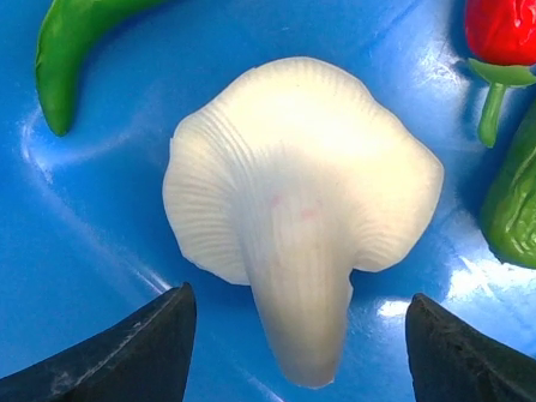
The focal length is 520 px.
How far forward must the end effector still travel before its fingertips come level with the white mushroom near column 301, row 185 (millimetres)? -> 17mm more.
